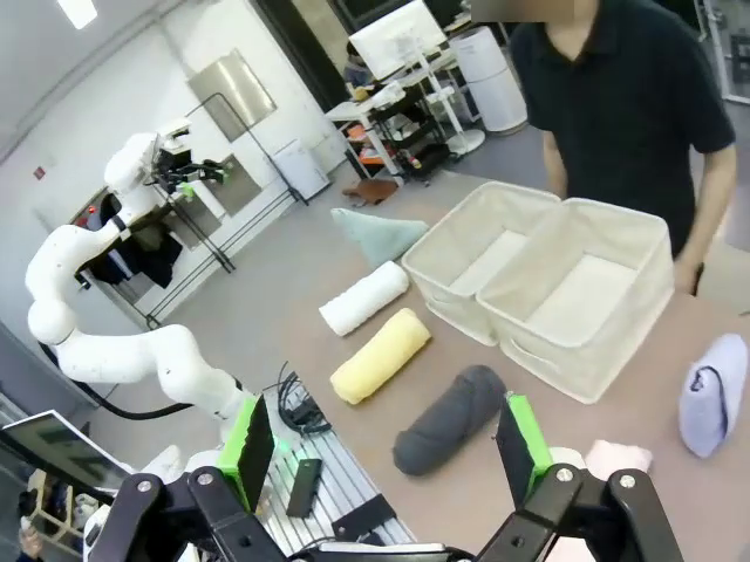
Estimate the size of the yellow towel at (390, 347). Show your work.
Real size ≈ 21.3 cm
Endpoints: (340, 397), (418, 320)
Size in pixels = sqrt((418 - 340)^2 + (397 - 320)^2) = 110 px
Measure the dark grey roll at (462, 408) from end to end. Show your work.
Real size ≈ 21.0 cm
Endpoints: (400, 470), (496, 375)
Size in pixels = sqrt((496 - 400)^2 + (470 - 375)^2) = 135 px
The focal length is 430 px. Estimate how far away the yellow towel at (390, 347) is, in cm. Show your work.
Distance from the camera = focal length * real size / size in pixels = 430 * 21.3 / 110 = 83.3 cm
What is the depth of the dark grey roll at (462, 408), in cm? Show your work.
Distance from the camera = focal length * real size / size in pixels = 430 * 21.0 / 135 = 66.9 cm
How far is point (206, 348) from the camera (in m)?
3.18
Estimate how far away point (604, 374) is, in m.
0.56
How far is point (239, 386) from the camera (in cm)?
102.9
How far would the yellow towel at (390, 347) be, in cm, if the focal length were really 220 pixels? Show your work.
Distance from the camera = focal length * real size / size in pixels = 220 * 21.3 / 110 = 42.6 cm
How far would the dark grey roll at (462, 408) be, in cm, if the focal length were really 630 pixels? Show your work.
Distance from the camera = focal length * real size / size in pixels = 630 * 21.0 / 135 = 98.0 cm
